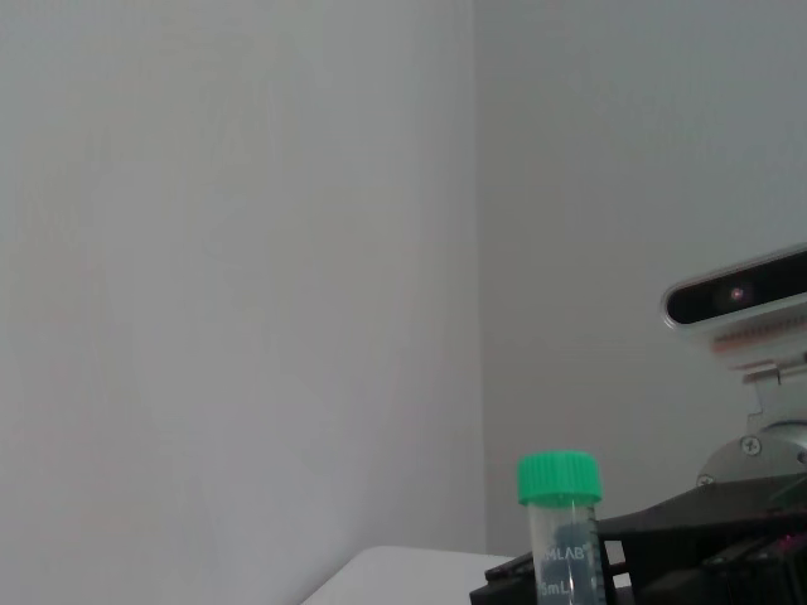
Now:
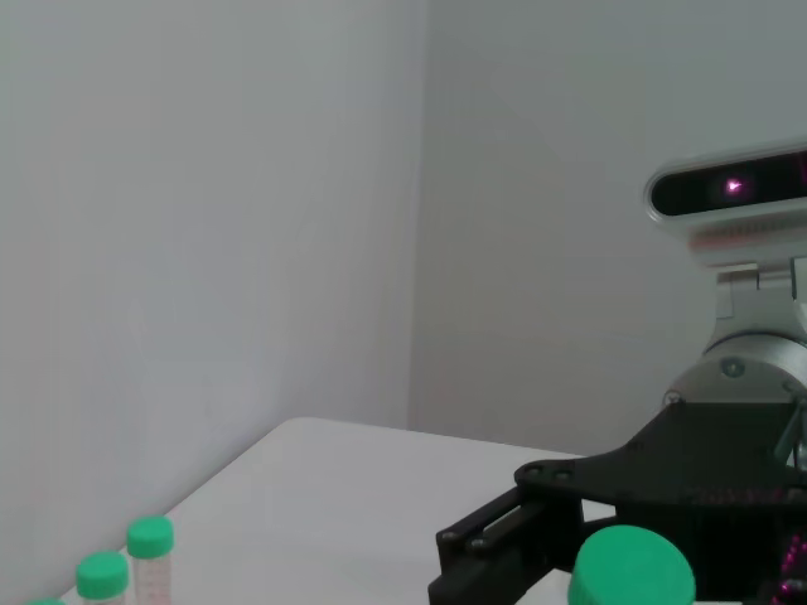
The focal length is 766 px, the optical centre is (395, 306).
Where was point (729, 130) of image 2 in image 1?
[780, 243]
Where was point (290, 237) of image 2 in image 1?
[362, 369]
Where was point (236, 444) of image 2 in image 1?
[318, 575]
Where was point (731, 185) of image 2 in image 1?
[735, 293]
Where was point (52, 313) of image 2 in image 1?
[152, 449]
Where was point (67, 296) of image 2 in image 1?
[166, 433]
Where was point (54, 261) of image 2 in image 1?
[155, 401]
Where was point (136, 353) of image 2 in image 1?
[225, 485]
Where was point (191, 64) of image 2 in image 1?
[270, 222]
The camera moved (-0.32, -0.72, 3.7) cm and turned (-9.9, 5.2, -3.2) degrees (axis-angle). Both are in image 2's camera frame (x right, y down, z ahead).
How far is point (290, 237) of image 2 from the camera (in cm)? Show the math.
Same point in image 1: (362, 369)
Lens distortion: small
Without the rotation = (362, 369) rotated by (9.9, -5.2, 3.2) degrees = (292, 232)
Disparity in y = 232 - 237 = -5 px, too small to triangulate
Depth: about 69.9 cm
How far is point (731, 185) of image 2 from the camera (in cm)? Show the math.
Same point in image 1: (735, 293)
Lens distortion: small
Without the rotation = (735, 293) rotated by (9.9, -5.2, 3.2) degrees = (663, 179)
Disparity in x = 663 - 731 = -68 px
Pixels from centre = 663 - 395 = 268 px
Depth = (focal length * move right - pixels from centre * move ahead) / disparity = (766 * (-0.32) - 268 * 3.7) / (-68) = (-245.12 - 991.6) / (-68) = -1236.72 / (-68) = 18.2 cm
